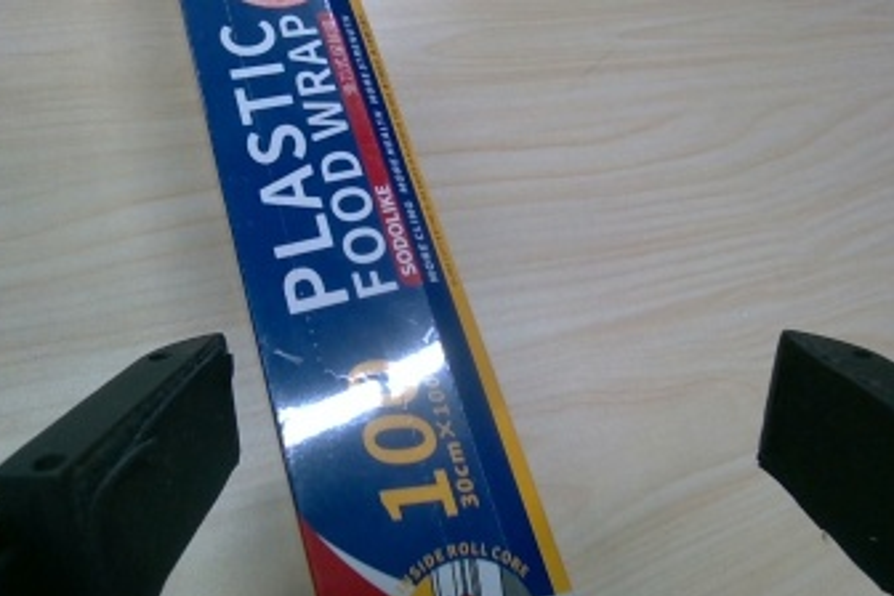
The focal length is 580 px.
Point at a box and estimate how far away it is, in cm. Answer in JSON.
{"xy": [435, 565], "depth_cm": 11.4}
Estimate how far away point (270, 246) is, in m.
0.132
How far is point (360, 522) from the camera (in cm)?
11.5
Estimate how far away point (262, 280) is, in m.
0.129
